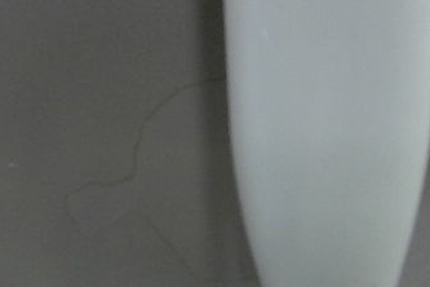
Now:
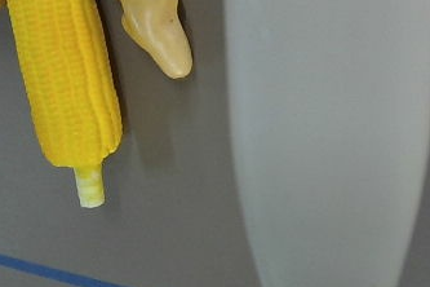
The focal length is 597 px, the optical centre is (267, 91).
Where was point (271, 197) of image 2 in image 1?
moved
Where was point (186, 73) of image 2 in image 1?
out of view
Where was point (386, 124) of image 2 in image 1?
moved
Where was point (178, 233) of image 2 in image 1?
out of view
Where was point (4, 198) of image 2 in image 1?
out of view
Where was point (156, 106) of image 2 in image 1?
out of view
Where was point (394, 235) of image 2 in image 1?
moved
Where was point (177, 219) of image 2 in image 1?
out of view
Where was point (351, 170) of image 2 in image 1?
moved
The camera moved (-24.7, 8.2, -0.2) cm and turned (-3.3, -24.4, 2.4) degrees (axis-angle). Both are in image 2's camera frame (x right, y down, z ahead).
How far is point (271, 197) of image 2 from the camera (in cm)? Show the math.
In image 1: it moved, so can't triangulate
Depth by eye ≈ 12.5 cm
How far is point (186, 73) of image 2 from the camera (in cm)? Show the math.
In image 1: out of view, so can't triangulate
Depth by eye ≈ 33.3 cm
